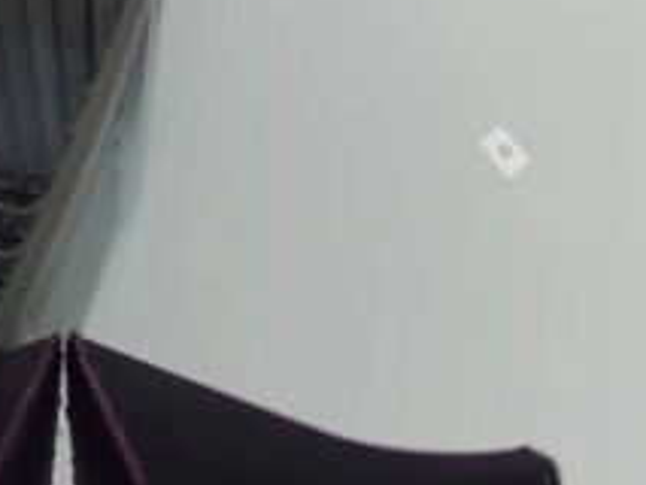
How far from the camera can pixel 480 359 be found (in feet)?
0.762

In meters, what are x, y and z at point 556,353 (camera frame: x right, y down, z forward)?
(0.088, 0.040, 0.242)

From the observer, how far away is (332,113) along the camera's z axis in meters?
0.248

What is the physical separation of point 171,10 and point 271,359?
0.134 meters

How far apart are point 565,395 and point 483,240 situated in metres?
0.064

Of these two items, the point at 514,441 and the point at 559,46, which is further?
the point at 559,46

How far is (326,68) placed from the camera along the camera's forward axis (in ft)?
0.837

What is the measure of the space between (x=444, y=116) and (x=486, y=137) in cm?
1.9

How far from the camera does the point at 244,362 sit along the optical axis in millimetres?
208

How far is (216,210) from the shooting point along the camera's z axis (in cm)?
22.3

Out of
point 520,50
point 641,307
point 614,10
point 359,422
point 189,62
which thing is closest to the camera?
point 359,422

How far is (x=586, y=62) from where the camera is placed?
300mm

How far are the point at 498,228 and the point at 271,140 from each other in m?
0.091

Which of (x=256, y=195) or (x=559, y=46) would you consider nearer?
(x=256, y=195)

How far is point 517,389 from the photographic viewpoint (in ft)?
0.763

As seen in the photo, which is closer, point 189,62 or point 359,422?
point 359,422

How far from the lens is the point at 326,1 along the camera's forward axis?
26.8 cm

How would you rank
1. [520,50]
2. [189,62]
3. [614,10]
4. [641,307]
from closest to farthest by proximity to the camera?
[189,62] → [641,307] → [520,50] → [614,10]

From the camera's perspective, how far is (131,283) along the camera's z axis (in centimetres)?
20.6

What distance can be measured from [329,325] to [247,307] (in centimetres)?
2.7

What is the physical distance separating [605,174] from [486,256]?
7.7cm

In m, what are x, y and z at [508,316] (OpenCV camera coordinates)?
(0.068, 0.027, 0.241)

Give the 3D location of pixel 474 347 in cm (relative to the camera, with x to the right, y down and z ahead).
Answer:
(5.4, 3.6, 23.3)
